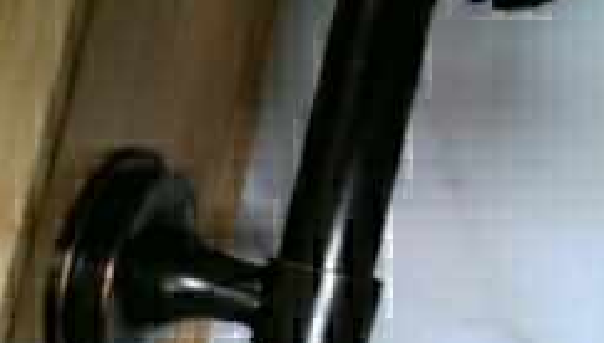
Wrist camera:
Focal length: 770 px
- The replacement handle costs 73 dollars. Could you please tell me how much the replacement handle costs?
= 73 dollars
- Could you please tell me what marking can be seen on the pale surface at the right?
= Faint darker streaks
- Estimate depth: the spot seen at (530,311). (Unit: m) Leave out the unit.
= 0.22
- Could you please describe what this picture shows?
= A close-up of a glossy black bar with a round, flared mount, in front of brown wood and a pale, faintly streaked surface.
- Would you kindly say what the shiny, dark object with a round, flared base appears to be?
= A bar handle
